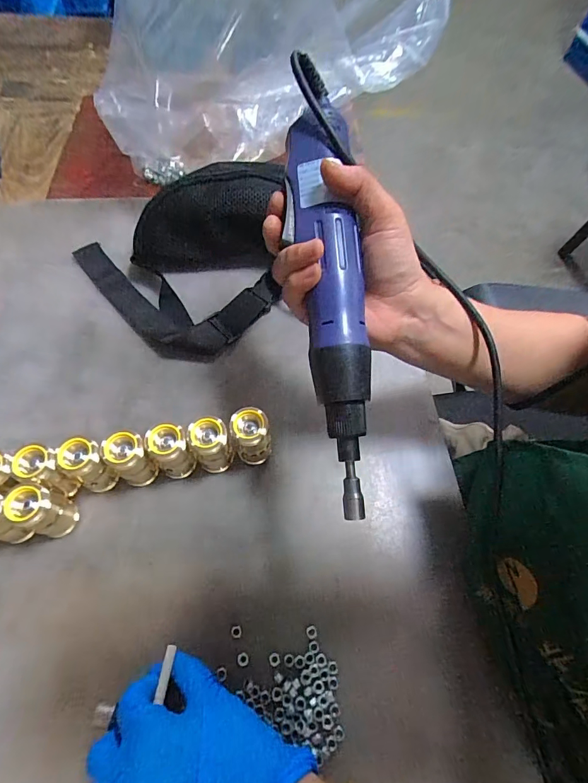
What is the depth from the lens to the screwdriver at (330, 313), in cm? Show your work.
Opposite edges: (307, 55), (345, 519)
Actual span across the line of sight ≈ 28.9 cm
Span in the image = √((345 - 307)² + (519 - 55)²) = 466 px
Focal length ≈ 410 px
Distance = focal length × actual span / span in the image = 410 × 28.9 / 466 = 25.4 cm
